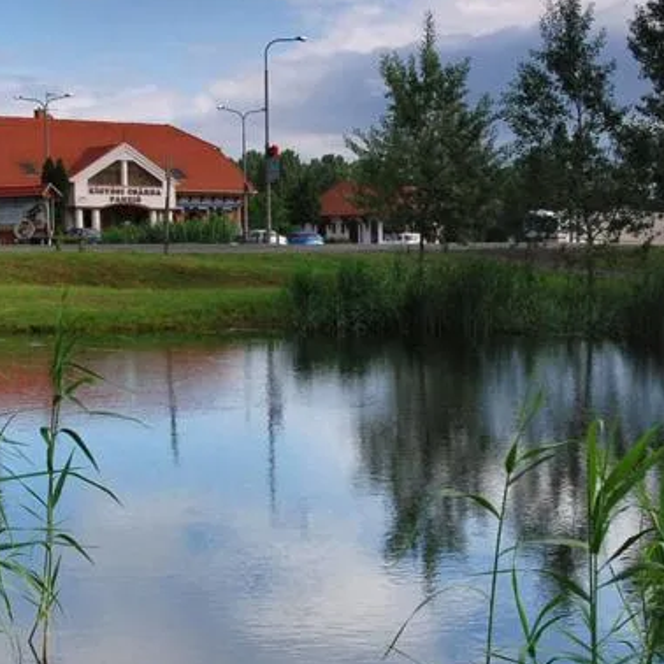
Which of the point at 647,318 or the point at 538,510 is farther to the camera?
the point at 647,318

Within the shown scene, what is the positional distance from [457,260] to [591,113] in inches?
149

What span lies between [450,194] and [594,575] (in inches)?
917

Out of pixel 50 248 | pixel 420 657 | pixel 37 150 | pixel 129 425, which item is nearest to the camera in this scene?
pixel 420 657

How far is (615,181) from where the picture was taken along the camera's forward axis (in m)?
25.0

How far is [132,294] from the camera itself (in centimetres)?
2821

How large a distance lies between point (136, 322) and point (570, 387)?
33.9 ft

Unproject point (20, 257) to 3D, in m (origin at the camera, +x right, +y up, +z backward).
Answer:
(-7.73, 1.85, -32.92)

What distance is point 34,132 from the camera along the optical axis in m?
67.5

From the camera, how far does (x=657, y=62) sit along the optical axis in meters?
24.6

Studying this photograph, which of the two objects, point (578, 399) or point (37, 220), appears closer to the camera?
point (578, 399)

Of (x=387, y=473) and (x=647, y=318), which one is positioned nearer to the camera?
(x=387, y=473)

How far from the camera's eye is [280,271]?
3347 cm

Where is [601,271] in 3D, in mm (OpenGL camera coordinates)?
(5310, 1200, -26624)

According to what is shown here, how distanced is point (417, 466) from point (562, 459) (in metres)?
1.32

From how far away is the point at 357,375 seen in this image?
61.2 feet

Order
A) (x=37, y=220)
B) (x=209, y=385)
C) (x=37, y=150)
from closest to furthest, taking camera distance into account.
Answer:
(x=209, y=385) → (x=37, y=220) → (x=37, y=150)

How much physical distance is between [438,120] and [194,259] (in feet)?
30.0

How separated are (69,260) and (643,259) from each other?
1441 centimetres

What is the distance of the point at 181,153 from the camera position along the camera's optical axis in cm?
7114

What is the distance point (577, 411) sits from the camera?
14714 mm

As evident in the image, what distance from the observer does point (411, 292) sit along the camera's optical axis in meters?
25.0

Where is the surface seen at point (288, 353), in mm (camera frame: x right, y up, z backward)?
(-690, -350, -21478)
